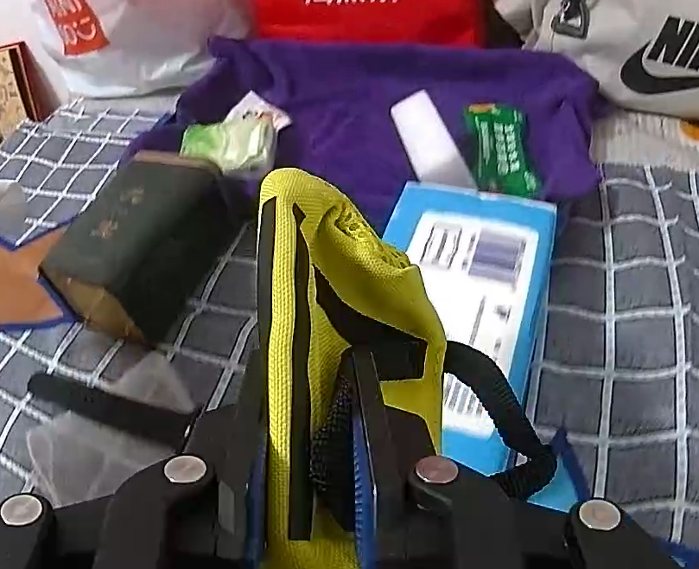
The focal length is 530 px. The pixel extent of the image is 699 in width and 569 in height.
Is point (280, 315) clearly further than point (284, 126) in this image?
No

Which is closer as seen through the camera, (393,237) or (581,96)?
(393,237)

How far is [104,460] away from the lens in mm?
272

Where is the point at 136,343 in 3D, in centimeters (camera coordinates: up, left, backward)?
(-4.1, 13.8, -32.5)

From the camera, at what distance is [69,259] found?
295 mm

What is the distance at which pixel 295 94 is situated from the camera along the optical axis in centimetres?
47.5

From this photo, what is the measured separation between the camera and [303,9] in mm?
466

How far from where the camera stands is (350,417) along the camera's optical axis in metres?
0.106

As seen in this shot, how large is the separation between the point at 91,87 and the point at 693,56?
632mm

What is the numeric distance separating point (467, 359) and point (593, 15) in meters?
0.358

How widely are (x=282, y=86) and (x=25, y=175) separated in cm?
29.0

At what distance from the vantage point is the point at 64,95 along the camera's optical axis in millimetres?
830

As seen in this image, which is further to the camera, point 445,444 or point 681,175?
point 681,175

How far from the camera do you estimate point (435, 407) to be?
0.146 m

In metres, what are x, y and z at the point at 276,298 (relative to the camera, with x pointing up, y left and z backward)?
(-0.003, 0.015, -0.110)

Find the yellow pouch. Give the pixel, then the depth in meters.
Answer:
(343, 300), 0.131 meters

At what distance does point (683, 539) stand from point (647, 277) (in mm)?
161

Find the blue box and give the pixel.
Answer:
(482,283)

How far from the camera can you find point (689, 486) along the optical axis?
0.206 metres
